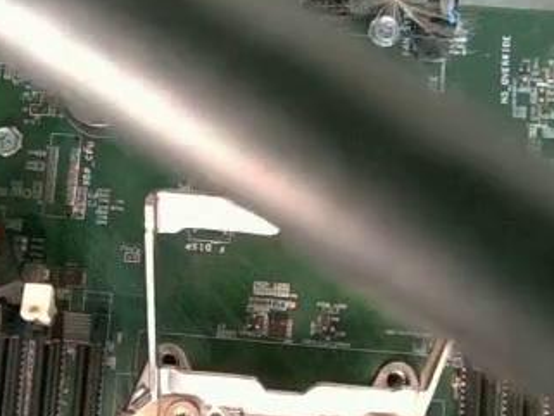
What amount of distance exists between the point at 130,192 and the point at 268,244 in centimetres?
3.7

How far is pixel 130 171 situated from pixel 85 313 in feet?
0.123

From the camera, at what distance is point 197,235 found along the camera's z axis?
0.555 feet

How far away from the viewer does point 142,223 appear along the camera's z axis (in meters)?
0.169

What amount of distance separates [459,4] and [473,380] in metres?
0.102

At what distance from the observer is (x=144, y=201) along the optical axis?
6.66 inches

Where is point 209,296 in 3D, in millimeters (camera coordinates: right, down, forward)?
(-17, 22, 167)

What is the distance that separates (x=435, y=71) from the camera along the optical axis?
0.179 m

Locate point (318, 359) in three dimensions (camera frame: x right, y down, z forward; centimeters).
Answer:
(1.0, 3.7, 16.7)

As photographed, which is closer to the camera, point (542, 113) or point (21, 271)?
point (21, 271)

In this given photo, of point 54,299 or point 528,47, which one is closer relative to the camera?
point 54,299

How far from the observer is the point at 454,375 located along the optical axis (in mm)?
167

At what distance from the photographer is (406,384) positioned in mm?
167

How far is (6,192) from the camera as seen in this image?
0.167m

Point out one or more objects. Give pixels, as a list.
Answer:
- cover plate (216, 216)

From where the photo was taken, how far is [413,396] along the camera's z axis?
161 mm

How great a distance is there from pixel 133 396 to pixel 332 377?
48 mm
